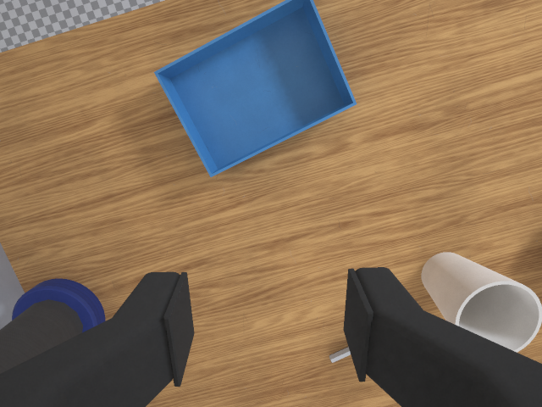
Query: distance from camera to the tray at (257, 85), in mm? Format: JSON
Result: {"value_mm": 323}
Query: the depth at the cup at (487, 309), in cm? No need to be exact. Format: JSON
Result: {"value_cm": 33}
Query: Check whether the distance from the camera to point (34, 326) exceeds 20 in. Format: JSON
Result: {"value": false}
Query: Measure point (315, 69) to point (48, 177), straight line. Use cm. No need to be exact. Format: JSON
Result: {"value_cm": 28}
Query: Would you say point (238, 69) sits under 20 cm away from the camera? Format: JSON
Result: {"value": false}
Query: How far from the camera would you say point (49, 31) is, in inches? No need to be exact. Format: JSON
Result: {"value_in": 35}
